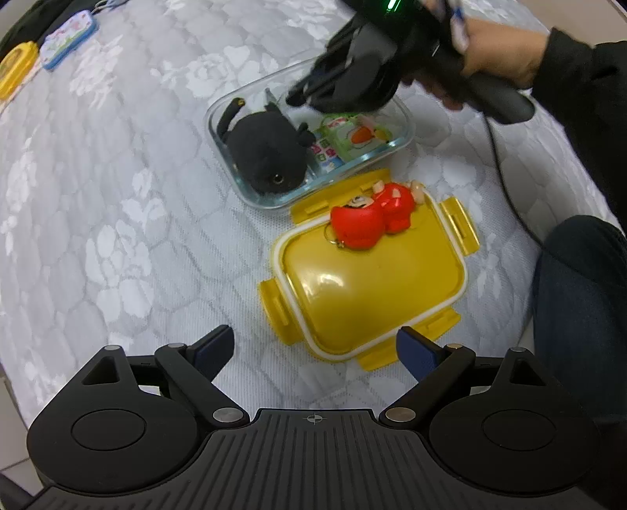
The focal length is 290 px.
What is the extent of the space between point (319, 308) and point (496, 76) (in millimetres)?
253

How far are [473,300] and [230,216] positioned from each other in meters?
0.28

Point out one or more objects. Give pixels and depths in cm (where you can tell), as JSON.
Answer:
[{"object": "black plush toy", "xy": [267, 153], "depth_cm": 24.1}, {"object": "small green printed pouch", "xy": [353, 137], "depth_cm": 28.1}, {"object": "yellow clip lid", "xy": [372, 290], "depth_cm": 27.9}, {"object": "clear glass box", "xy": [310, 157]}, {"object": "red figurine keychain", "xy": [376, 216], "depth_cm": 24.7}]

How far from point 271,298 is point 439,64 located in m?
0.24

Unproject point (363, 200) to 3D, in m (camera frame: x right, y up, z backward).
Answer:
(0.043, 0.051, -0.249)

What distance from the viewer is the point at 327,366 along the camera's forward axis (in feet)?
0.89

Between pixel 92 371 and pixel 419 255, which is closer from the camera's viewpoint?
pixel 92 371

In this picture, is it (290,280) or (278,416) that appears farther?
(290,280)

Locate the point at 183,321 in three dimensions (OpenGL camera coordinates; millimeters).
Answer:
(-131, -63, -272)

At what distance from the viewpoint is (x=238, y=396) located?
0.26 meters

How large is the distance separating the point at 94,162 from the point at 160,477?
40.8cm

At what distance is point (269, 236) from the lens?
0.954 feet

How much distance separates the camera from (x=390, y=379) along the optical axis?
0.27 m

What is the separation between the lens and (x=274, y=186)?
0.26 meters

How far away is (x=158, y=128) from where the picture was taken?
30.6cm

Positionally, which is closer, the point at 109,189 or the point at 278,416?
the point at 278,416

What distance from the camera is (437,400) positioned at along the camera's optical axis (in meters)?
0.06

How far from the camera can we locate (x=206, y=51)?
0.33m
